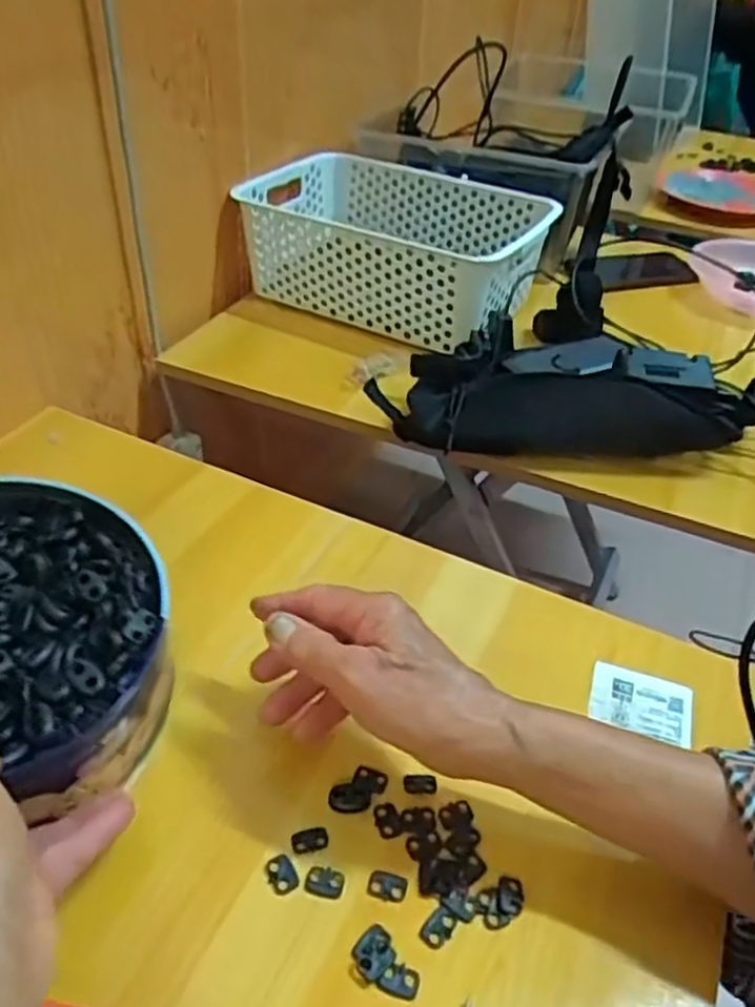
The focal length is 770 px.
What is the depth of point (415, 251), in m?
0.801
